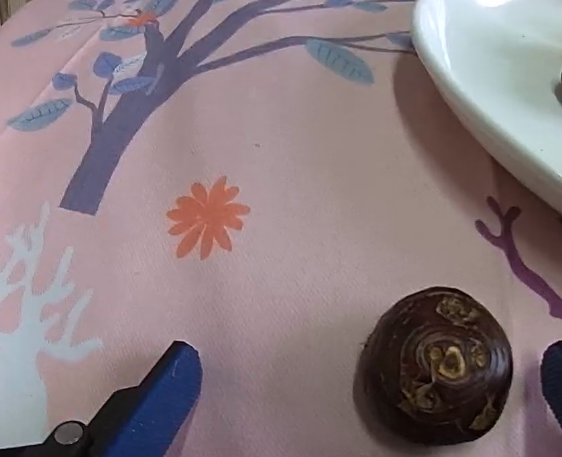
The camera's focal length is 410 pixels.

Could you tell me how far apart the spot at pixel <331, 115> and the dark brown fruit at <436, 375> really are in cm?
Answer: 12.4 centimetres
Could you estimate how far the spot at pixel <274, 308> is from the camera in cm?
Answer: 12.7 centimetres
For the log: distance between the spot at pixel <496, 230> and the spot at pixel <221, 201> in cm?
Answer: 10.3 centimetres
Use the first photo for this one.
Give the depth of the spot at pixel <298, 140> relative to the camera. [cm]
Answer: 16.9 centimetres
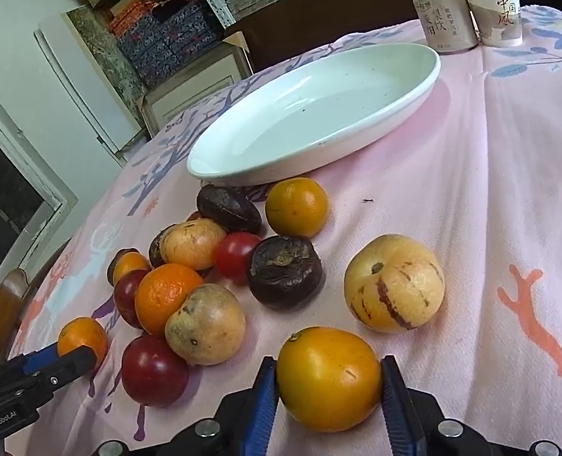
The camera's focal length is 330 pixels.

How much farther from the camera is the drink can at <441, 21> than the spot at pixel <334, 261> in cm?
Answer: 12.5 centimetres
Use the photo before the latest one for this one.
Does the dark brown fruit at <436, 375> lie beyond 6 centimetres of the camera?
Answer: yes
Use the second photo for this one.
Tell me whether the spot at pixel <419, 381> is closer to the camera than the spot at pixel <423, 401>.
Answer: no
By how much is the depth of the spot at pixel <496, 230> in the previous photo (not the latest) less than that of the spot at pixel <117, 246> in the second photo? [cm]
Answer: 24.5 centimetres
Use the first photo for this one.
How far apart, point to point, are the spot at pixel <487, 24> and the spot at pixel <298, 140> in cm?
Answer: 15.0 centimetres
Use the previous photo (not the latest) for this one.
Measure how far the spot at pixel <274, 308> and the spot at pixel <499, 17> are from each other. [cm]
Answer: 22.9 centimetres
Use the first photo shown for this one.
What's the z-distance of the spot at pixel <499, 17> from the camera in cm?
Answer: 21.2 centimetres
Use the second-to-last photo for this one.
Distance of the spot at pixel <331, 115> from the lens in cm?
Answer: 17.7 centimetres
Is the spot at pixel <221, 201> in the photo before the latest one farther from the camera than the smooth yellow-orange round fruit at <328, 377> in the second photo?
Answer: yes
